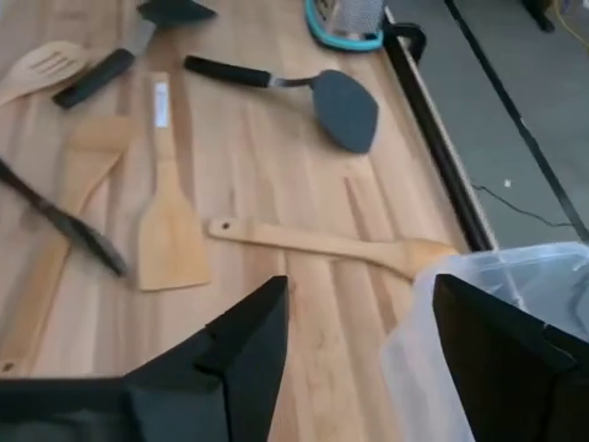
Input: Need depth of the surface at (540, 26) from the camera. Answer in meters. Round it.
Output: about 2.88 m
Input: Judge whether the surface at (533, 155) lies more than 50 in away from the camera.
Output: yes
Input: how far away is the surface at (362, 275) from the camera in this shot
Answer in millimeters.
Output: about 434 mm
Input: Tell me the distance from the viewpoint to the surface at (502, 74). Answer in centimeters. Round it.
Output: about 242 cm
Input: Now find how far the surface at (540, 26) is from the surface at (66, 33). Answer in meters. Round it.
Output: about 3.44 m
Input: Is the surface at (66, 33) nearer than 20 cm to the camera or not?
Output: no
